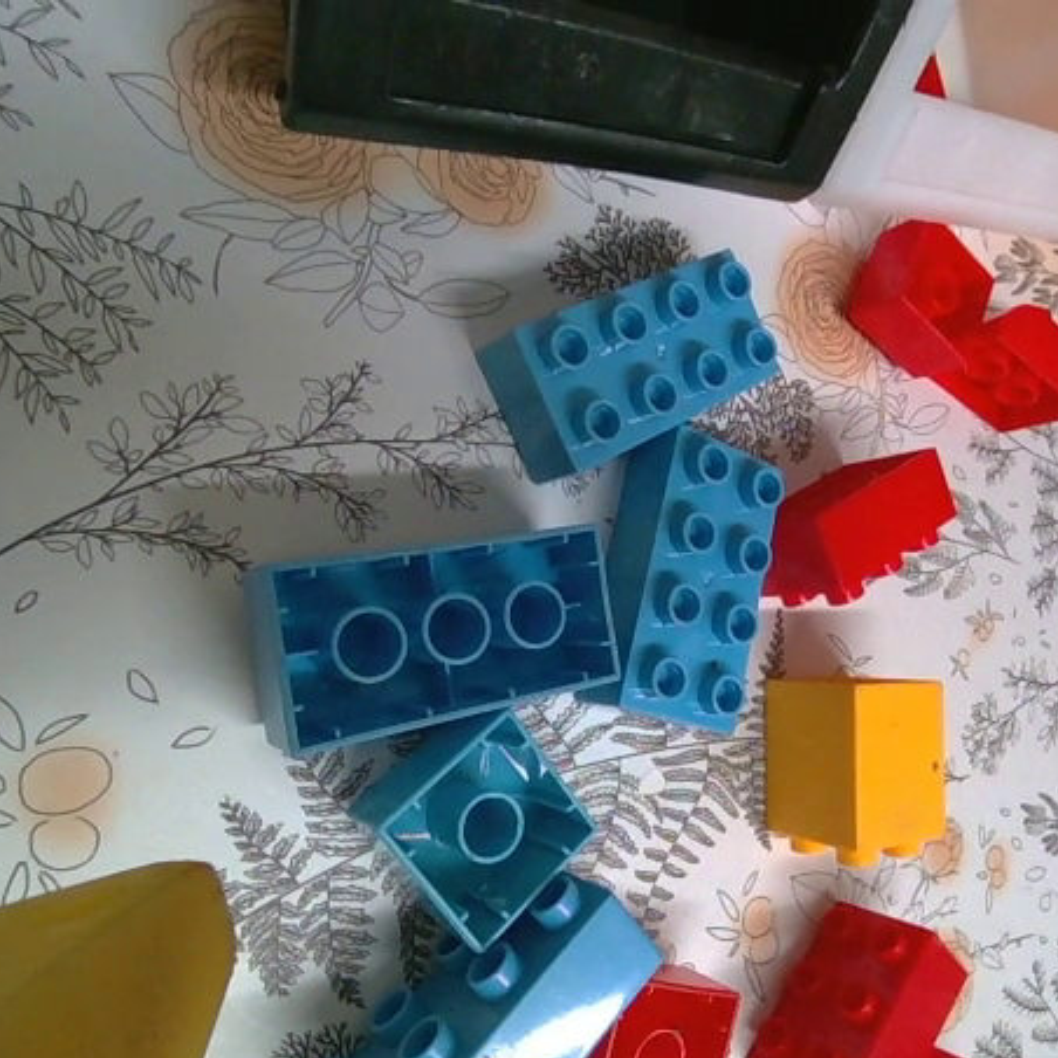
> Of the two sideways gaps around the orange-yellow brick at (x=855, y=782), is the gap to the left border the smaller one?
no
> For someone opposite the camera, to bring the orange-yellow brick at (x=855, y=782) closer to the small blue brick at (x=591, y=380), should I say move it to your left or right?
right
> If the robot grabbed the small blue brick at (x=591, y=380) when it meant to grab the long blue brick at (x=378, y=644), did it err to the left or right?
right
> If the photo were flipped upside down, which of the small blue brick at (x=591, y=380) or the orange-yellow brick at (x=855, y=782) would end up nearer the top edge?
the orange-yellow brick
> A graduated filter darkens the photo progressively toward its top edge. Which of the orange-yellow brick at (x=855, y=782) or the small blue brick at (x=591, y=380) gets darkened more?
the small blue brick
